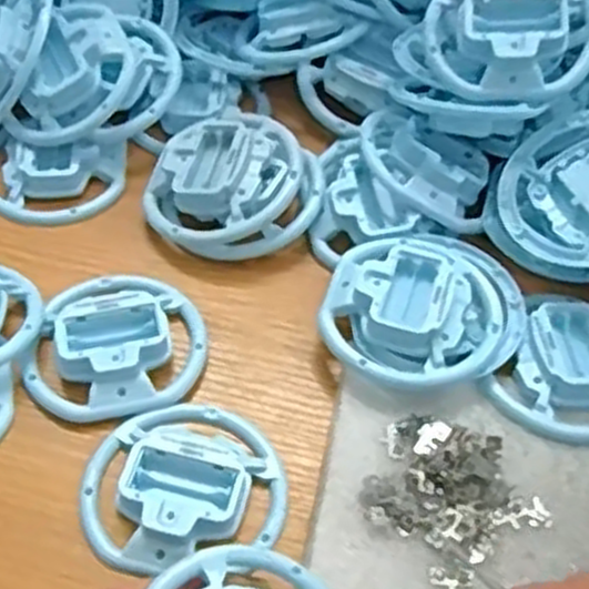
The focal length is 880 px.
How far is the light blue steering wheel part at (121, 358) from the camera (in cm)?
49.9
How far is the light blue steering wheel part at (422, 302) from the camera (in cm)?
49.5
